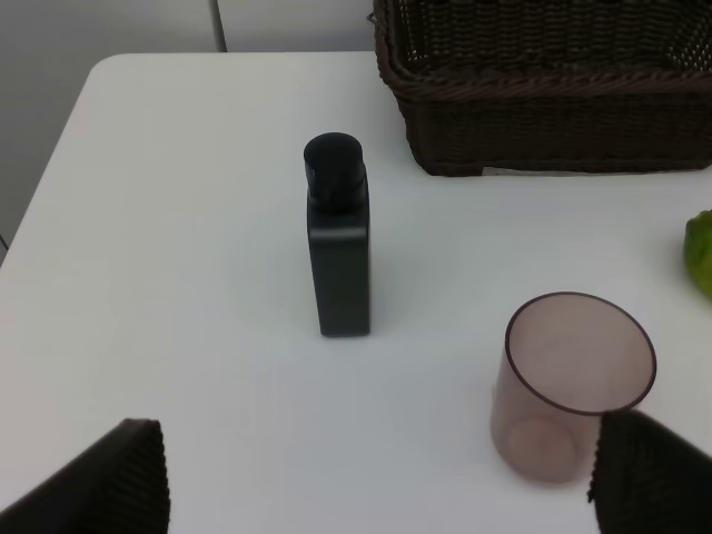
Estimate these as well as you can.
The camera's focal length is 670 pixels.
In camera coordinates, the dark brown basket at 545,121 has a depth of 18.7 in.
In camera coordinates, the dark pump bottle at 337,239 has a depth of 13.9 in.
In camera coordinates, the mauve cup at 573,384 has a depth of 14.3 in.
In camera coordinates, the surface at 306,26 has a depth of 25.5 in.
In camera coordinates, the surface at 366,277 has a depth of 14.9 in.
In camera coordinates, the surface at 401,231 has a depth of 19.5 in.
